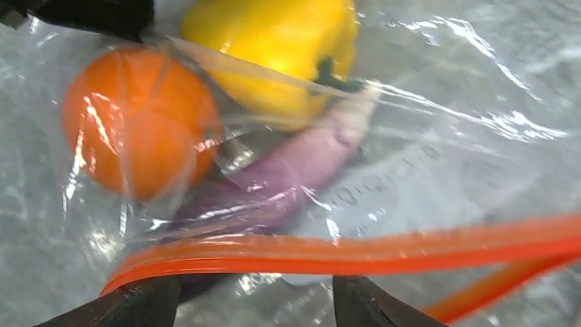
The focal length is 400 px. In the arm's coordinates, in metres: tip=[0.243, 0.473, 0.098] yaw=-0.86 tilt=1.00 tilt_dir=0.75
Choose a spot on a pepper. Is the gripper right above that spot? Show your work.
Pepper: pixel (274, 39)
Going straight down, the gripper lands at: (270, 272)
Error right in the image ≈ 0.006 m
Error up in the image ≈ 0.108 m
Image right, in the arm's axes = (cos(yaw), sin(yaw)) = (cos(-0.86), sin(-0.86)) = (0.652, -0.758)
Image up, in the arm's axes = (-sin(yaw), cos(yaw)) = (0.758, 0.652)
Move = error right × image right + error up × image up = 0.006 × (0.652, -0.758) + 0.108 × (0.758, 0.652) = (0.086, 0.066) m
Goal = tip + move = (0.243, 0.473) + (0.086, 0.066) = (0.329, 0.539) m
Distance to move = √(0.086² + 0.066²) = 0.108 m
Lined up (within 0.02 m)? 0.108 ≥ 0.02, so no
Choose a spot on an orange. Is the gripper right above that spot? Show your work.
Orange: pixel (140, 119)
Going straight down, the gripper lands at: (270, 272)
Error right in the image ≈ -0.054 m
Error up in the image ≈ 0.068 m
Image right, in the arm's axes = (cos(yaw), sin(yaw)) = (cos(-0.86), sin(-0.86)) = (0.652, -0.758)
Image up, in the arm's axes = (-sin(yaw), cos(yaw)) = (0.758, 0.652)
Move = error right × image right + error up × image up = -0.054 × (0.652, -0.758) + 0.068 × (0.758, 0.652) = (0.016, 0.085) m
Goal = tip + move = (0.243, 0.473) + (0.016, 0.085) = (0.259, 0.558) m
Distance to move = √(0.016² + 0.085²) = 0.086 m
Lined up (within 0.02 m)? 0.086 ≥ 0.02, so no
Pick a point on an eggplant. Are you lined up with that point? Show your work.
Eggplant: pixel (271, 180)
Going straight down, the gripper lands at: (270, 272)
Error right in the image ≈ 0.002 m
Error up in the image ≈ 0.051 m
Image right, in the arm's axes = (cos(yaw), sin(yaw)) = (cos(-0.86), sin(-0.86)) = (0.652, -0.758)
Image up, in the arm's axes = (-sin(yaw), cos(yaw)) = (0.758, 0.652)
Move = error right × image right + error up × image up = 0.002 × (0.652, -0.758) + 0.051 × (0.758, 0.652) = (0.040, 0.032) m
Goal = tip + move = (0.243, 0.473) + (0.040, 0.032) = (0.283, 0.505) m
Distance to move = √(0.040² + 0.032²) = 0.051 m
Lined up (within 0.02 m)? 0.051 ≥ 0.02, so no
